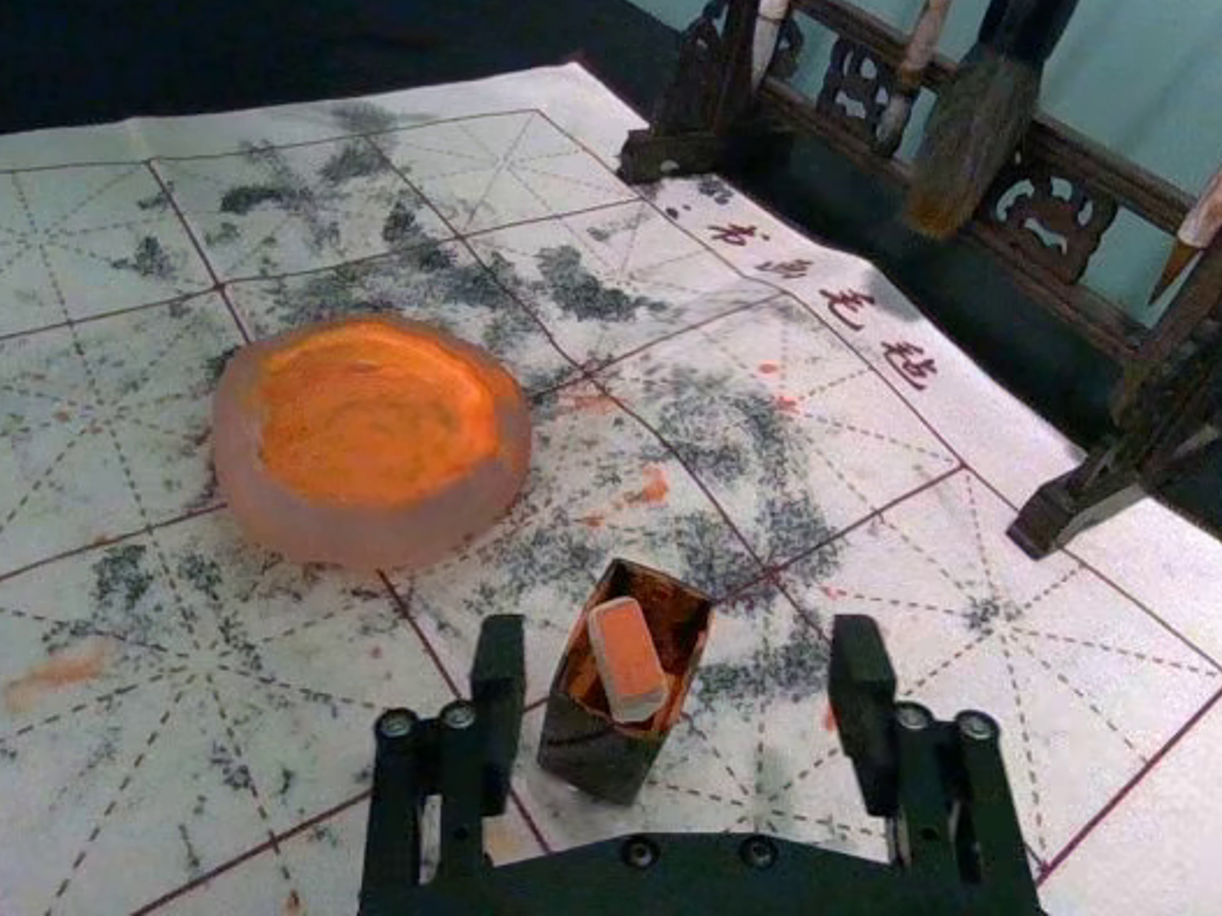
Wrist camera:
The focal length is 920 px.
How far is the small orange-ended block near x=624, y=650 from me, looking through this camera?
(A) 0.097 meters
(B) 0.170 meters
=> B
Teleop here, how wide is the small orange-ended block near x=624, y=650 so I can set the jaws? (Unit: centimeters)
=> 1.1 centimeters
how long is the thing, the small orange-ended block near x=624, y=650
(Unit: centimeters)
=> 2.4 centimeters
